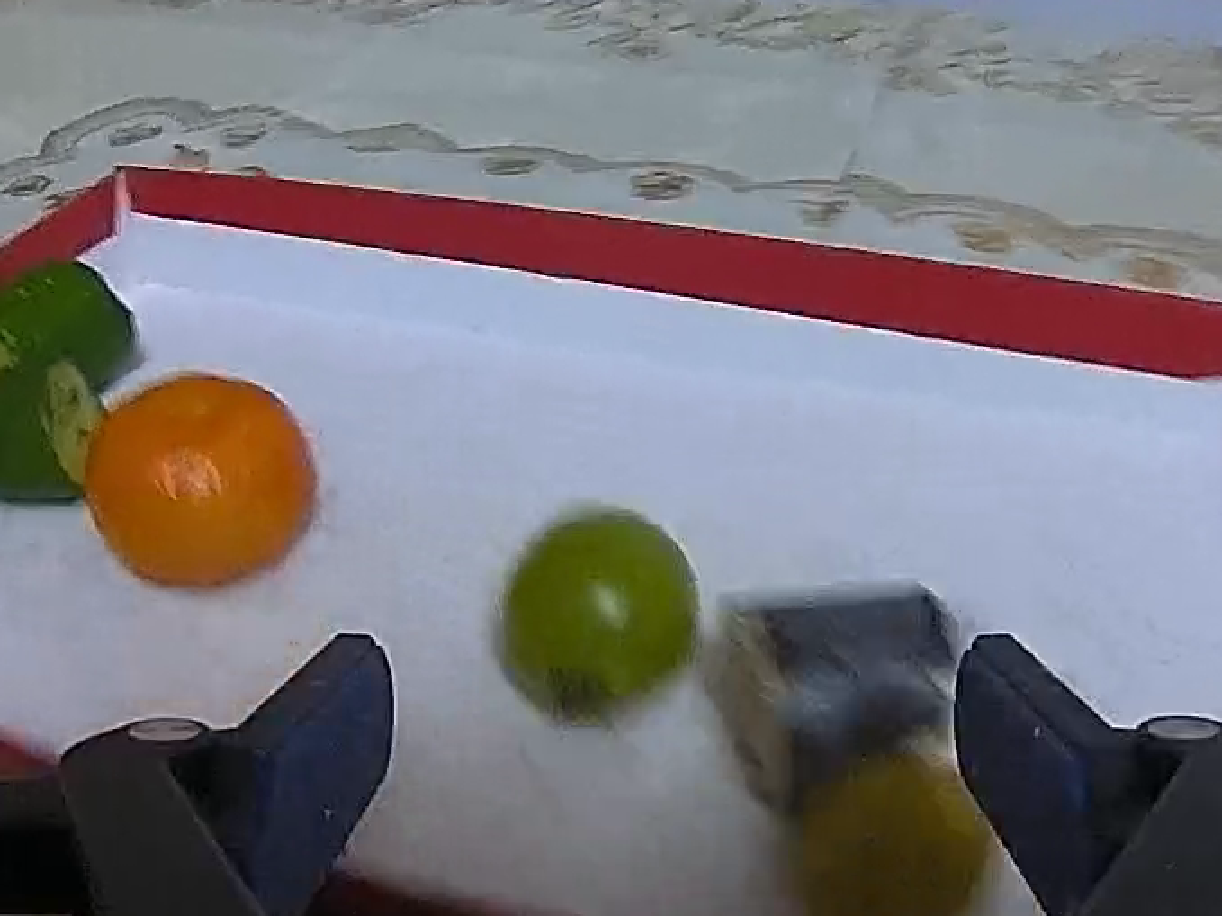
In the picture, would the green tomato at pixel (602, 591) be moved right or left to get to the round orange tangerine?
left
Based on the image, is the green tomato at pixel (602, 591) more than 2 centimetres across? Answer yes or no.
yes
